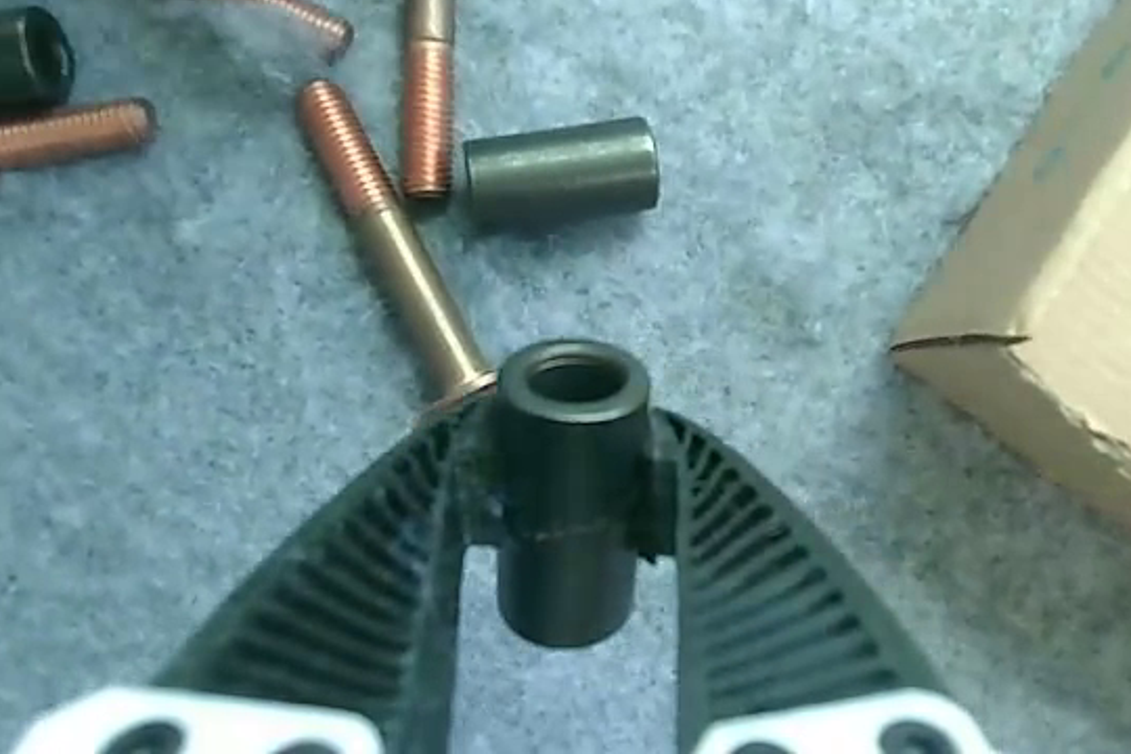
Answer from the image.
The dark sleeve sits 10.7 cm from the camera.
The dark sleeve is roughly 1.9 cm across.
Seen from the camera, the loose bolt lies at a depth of 17.3 cm.
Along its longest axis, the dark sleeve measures 3.8 cm.
